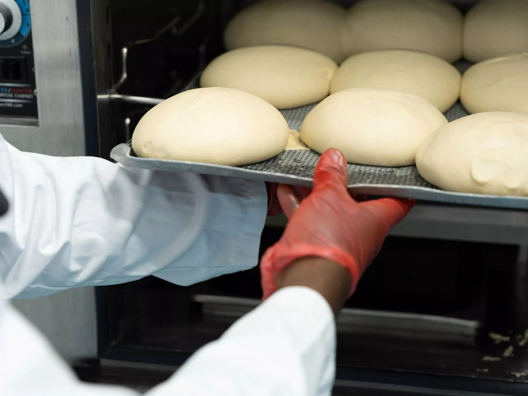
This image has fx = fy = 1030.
The perforated baking mat sits 98.8 centimetres from the camera.
The red rubber glove at (331, 223) is approximately 10.1 centimetres in width.
From the red rubber glove at (331, 223) to the perforated baking mat at (391, 178) it is 12.4 centimetres.
The depth of the dough ball at (501, 156) is 94.3 centimetres.
